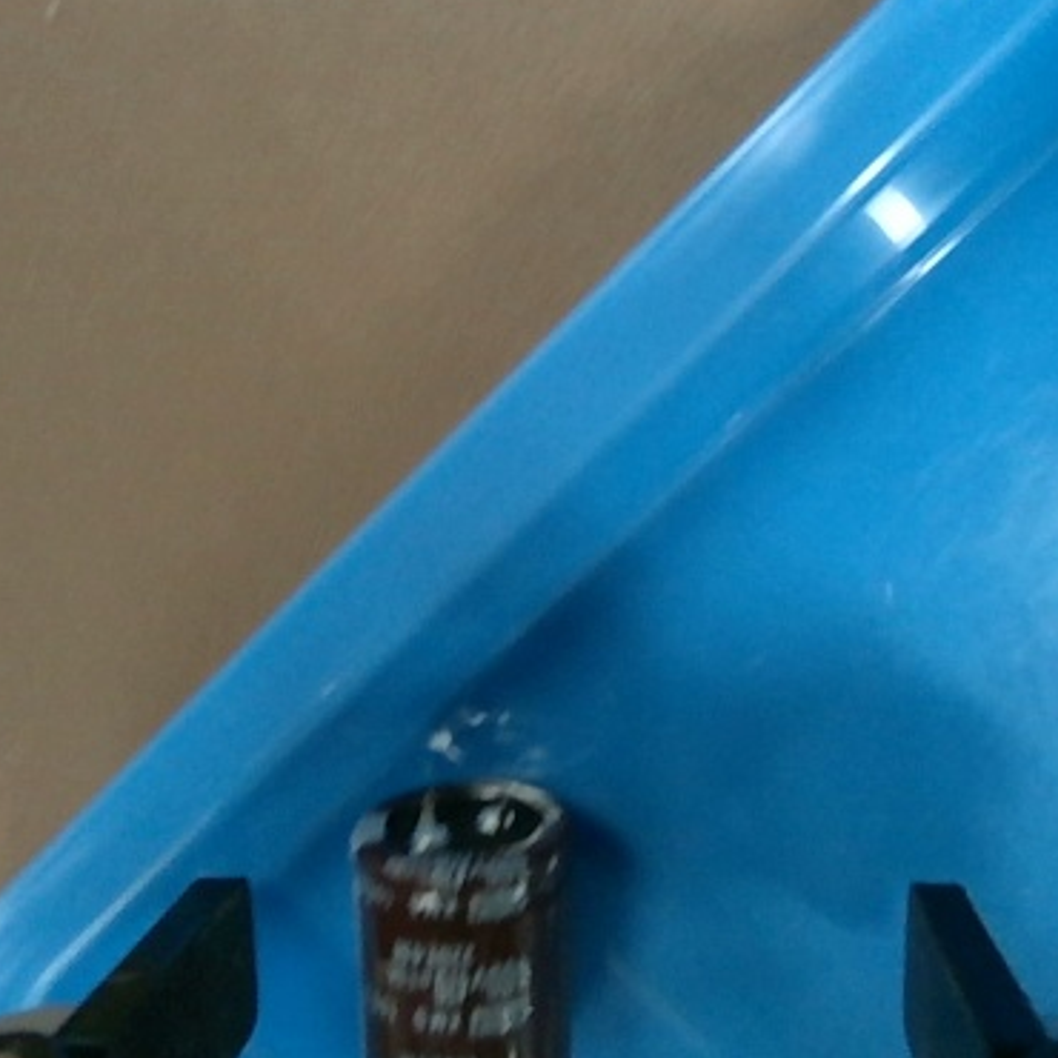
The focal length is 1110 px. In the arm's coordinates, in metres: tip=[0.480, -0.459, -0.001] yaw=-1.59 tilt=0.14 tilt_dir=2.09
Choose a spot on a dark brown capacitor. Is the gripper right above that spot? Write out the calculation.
Dark brown capacitor: pixel (458, 867)
Spot straight below the gripper: (580, 943)
Error right in the picture ≈ -0.012 m
Error up in the picture ≈ 0.021 m
Picture right, in the arm's axes = (cos(yaw), sin(yaw)) = (cos(-1.59), sin(-1.59)) = (-0.019, -1.000)
Picture up, in the arm's axes = (-sin(yaw), cos(yaw)) = (1.000, -0.019)
Move = error right × picture right + error up × picture up = -0.012 × (-0.019, -1.000) + 0.021 × (1.000, -0.019) = (0.021, 0.012) m
New position = tip + move = (0.480, -0.459) + (0.021, 0.012) = (0.501, -0.447) m
Distance to move = √(0.021² + 0.012²) = 0.024 m
Lined up (within 0.02 m)? 0.024 ≥ 0.02, so no
